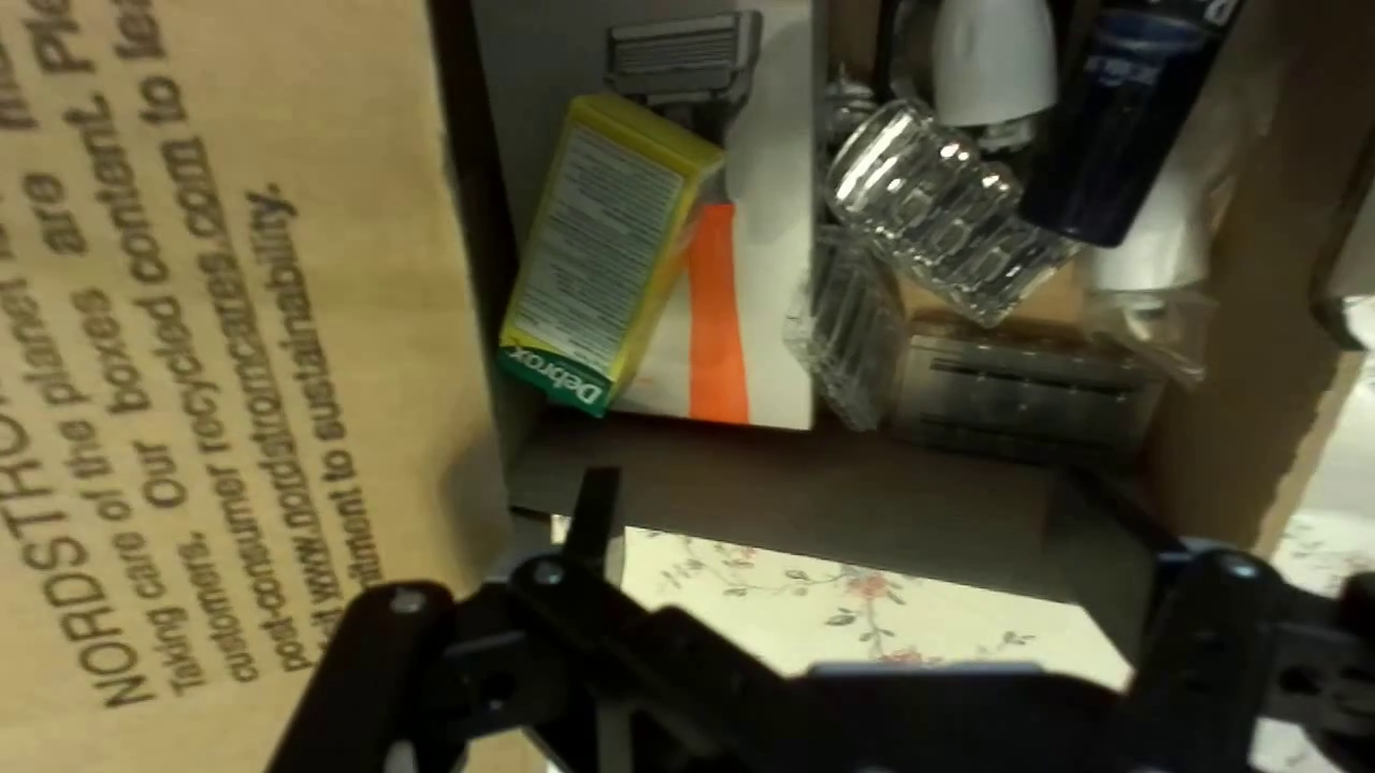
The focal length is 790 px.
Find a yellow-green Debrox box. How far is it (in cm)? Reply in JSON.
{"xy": [632, 170], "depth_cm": 24.2}
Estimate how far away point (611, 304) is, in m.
0.265
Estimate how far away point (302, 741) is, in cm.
8.1
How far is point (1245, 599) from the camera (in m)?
0.106
